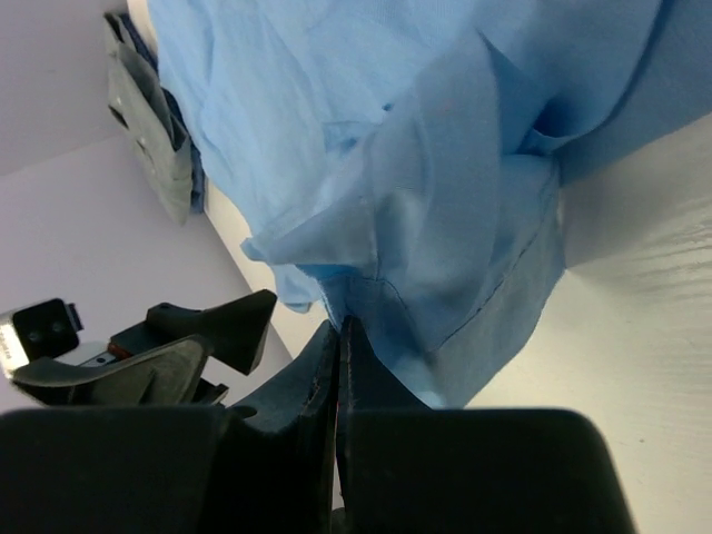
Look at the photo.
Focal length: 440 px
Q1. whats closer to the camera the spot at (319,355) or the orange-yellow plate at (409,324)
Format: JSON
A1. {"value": null}

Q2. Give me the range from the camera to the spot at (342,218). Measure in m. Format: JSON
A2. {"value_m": 0.130}

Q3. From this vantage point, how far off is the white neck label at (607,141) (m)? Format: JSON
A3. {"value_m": null}

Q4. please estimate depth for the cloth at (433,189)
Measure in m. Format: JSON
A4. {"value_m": 0.126}

